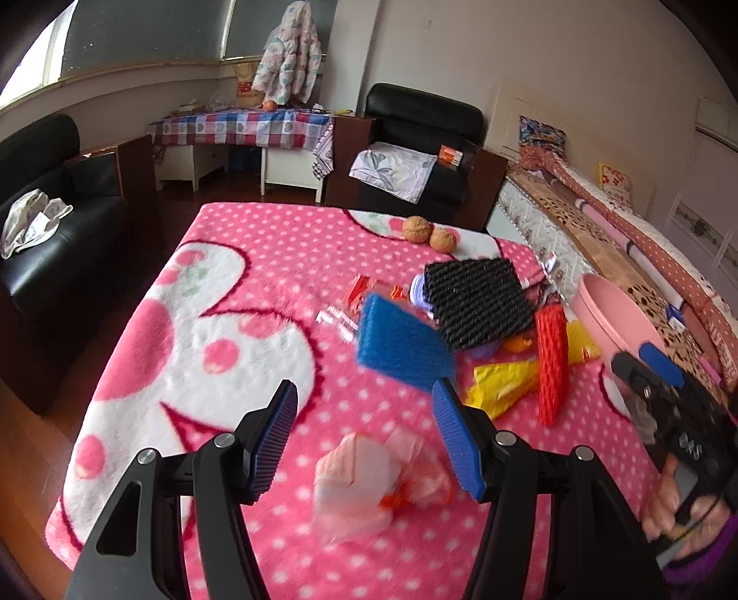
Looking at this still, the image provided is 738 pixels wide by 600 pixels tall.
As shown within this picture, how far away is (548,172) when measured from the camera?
139.4 centimetres

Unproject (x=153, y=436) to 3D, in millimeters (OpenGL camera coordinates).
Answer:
(-150, -87, -143)

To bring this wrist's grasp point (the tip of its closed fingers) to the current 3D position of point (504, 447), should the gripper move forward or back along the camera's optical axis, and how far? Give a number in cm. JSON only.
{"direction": "back", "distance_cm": 6.3}

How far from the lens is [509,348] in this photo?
25.8cm

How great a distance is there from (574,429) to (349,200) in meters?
1.630

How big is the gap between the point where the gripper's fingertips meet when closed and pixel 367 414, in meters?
0.081

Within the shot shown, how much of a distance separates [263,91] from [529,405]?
2.058 m

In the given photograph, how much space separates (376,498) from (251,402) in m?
0.116

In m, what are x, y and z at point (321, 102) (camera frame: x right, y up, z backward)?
(-0.348, 1.619, -1.743)

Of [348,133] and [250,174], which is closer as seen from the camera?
[348,133]

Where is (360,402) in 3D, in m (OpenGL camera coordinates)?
(-0.005, -0.068, -0.207)

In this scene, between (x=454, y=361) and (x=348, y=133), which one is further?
(x=348, y=133)

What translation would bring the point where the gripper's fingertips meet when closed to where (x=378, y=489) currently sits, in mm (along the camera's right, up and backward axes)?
(6, -52, 11)

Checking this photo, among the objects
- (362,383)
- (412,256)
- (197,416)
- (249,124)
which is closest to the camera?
(197,416)

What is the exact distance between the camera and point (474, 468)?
0.066 meters

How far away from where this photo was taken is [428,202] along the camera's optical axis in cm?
153.4

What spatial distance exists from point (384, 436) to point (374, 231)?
289 mm

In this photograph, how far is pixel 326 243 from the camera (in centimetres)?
35.6

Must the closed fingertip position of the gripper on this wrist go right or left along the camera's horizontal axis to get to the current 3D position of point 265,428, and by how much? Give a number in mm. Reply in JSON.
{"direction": "left", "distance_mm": 31}

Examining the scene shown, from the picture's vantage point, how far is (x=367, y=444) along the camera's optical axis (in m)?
0.144

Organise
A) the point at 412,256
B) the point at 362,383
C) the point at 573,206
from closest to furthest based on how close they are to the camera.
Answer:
the point at 362,383 → the point at 412,256 → the point at 573,206

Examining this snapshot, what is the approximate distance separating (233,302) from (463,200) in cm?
155.2

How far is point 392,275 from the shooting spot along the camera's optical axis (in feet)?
1.093

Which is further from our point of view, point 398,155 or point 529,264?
point 398,155

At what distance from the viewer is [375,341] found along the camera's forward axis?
0.619ft

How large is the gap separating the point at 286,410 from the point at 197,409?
12.2cm

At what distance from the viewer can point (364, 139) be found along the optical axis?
52.97 inches
